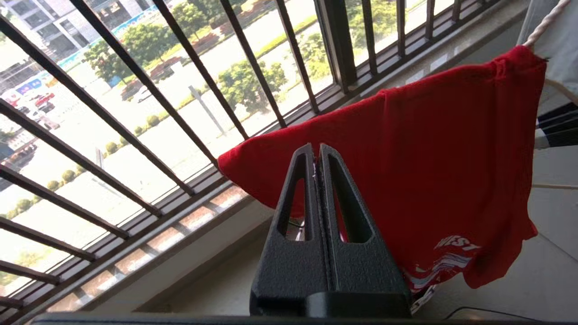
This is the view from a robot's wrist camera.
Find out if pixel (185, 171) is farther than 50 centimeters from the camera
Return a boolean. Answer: True
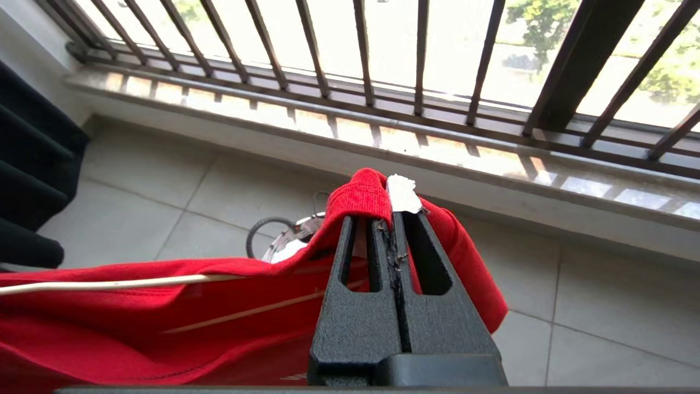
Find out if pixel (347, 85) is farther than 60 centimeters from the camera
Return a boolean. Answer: True
